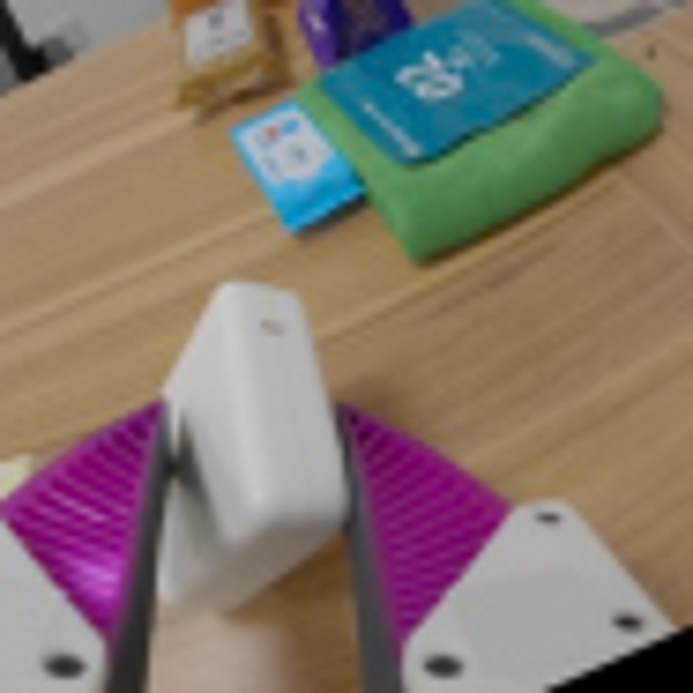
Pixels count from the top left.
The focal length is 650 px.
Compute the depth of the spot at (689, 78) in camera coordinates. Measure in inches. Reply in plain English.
The estimated depth of the spot at (689, 78) from the camera is 11.6 in.

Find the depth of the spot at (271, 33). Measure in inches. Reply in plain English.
The spot at (271, 33) sits 15.6 in from the camera.

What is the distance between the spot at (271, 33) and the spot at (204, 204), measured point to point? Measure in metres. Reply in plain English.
The Euclidean distance from the spot at (271, 33) to the spot at (204, 204) measures 0.148 m.

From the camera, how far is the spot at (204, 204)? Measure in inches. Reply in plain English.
In camera coordinates, the spot at (204, 204) has a depth of 13.2 in.

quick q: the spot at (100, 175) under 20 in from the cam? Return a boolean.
True

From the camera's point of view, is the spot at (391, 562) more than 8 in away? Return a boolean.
False

